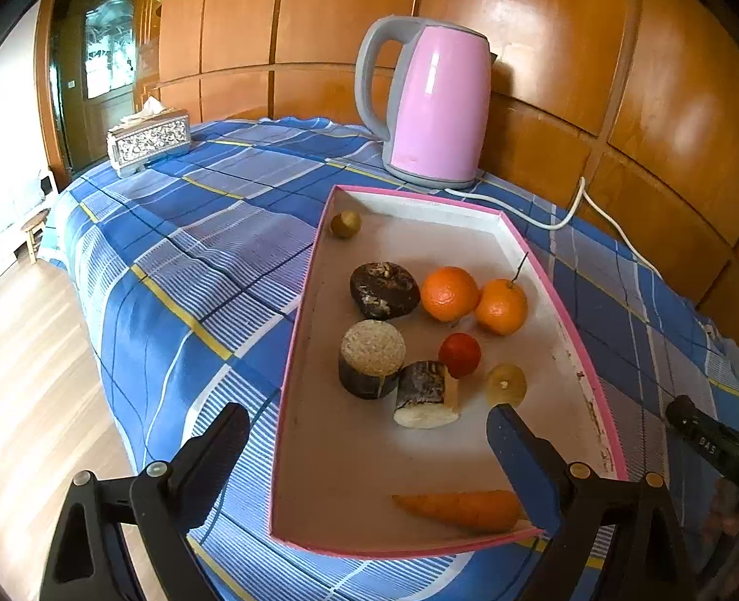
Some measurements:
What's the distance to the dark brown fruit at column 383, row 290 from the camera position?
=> About 195 mm.
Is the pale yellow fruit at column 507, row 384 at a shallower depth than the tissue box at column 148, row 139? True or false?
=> True.
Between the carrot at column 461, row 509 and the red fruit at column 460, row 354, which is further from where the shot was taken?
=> The red fruit.
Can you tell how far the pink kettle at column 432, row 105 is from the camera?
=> About 325 mm.
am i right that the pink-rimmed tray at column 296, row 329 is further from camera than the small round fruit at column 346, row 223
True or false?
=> False.
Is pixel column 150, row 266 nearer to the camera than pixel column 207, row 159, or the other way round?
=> Pixel column 150, row 266.
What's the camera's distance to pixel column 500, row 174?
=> About 507 mm.
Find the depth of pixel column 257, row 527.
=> About 120 mm.
